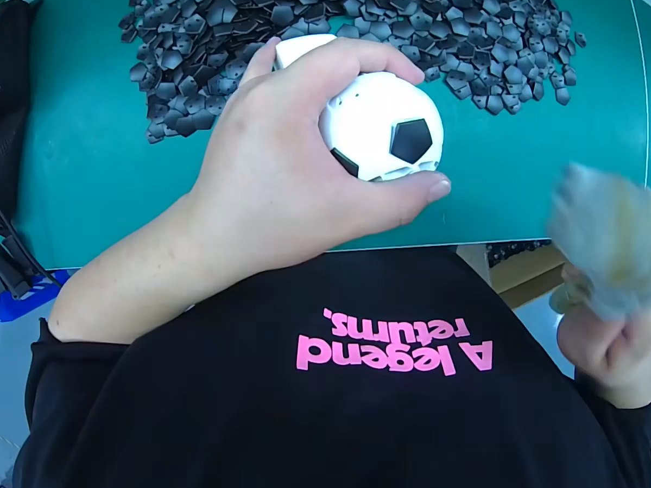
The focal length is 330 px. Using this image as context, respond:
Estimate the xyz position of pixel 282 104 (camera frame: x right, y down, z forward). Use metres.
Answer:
(-0.016, -0.053, 0.118)

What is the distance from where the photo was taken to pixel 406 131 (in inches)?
4.84

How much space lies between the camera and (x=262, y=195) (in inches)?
5.10

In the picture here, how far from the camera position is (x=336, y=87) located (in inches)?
5.04

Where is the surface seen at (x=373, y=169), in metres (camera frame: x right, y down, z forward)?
(0.020, -0.031, 0.135)

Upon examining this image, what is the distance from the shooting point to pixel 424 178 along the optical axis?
0.462 feet

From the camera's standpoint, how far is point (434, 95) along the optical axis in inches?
10.26

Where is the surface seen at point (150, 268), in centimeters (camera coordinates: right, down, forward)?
(-9.3, 1.2, 16.1)

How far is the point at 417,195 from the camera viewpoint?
141 mm

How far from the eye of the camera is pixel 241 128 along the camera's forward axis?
0.125 m

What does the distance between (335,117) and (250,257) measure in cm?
7.2

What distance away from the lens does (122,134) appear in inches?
10.06

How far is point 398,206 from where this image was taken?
0.139 metres
